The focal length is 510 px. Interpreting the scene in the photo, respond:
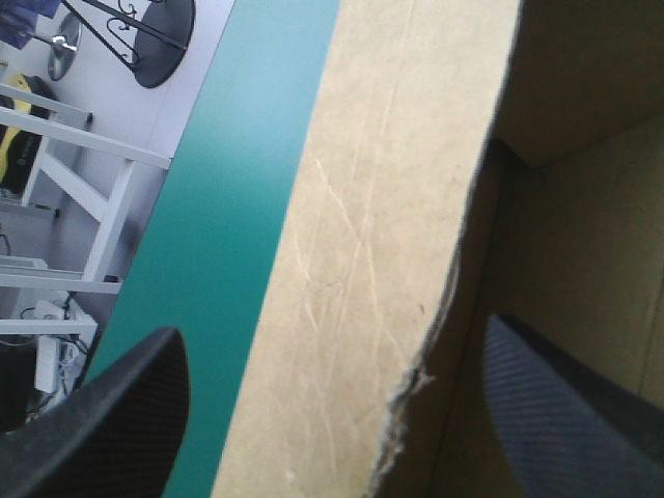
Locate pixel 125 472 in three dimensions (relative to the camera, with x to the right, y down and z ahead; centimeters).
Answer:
(-3.5, 4.3, 8.9)

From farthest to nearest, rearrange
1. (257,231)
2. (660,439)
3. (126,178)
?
(126,178), (257,231), (660,439)

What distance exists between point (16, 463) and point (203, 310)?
18.85 inches

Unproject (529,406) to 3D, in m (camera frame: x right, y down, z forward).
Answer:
(0.037, 0.034, 0.095)

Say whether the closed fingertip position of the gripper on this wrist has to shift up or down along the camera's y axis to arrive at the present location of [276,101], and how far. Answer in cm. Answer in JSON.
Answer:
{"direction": "up", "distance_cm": 15.5}

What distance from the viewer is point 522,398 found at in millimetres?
98

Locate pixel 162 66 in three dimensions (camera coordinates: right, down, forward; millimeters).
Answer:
(-772, -736, 2418)

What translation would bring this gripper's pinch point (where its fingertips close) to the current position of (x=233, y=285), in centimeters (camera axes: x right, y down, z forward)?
(-9.4, 3.0, 38.9)

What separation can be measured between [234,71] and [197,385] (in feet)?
1.111

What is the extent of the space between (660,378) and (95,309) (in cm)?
258.6

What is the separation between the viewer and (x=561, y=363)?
92 mm

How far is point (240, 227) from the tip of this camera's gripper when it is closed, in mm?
412

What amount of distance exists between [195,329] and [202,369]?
0.144 feet

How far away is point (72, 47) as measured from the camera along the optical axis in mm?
3209

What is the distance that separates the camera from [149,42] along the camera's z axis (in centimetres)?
252.1

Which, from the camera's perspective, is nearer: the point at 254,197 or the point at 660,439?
the point at 660,439

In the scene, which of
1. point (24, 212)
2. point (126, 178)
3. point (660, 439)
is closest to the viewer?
point (660, 439)

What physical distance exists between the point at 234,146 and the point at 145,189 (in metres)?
1.931

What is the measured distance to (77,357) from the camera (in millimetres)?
2341

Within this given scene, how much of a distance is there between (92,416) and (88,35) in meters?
3.515

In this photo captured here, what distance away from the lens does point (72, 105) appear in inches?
122.89

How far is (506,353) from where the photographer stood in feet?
0.342

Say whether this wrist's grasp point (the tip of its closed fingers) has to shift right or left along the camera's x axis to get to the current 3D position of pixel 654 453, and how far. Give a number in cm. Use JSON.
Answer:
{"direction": "right", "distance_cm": 3.9}

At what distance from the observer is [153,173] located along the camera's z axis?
2325 mm

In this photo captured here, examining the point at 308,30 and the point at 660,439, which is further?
the point at 308,30

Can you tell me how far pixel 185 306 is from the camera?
0.562 m
